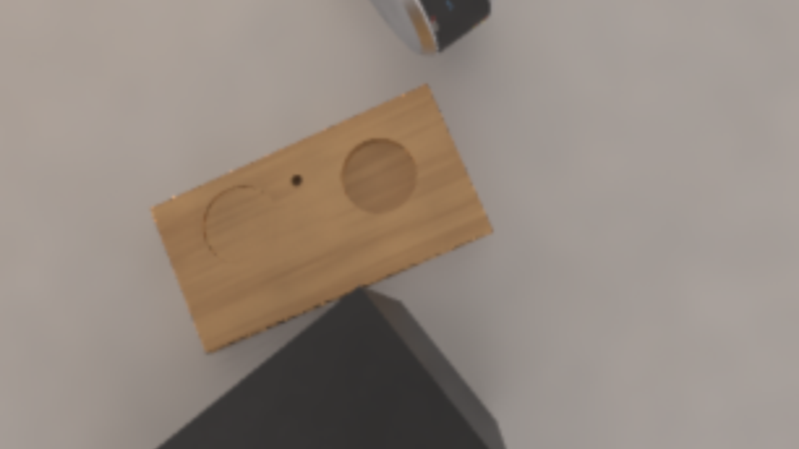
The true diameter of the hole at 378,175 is 0.033m.
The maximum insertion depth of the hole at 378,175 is 0.009m.
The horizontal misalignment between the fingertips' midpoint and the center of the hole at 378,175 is 0.102m.
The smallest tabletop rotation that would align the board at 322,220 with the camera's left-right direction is 23°.
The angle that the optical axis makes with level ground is 82°.
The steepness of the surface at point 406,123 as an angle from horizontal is 0°.
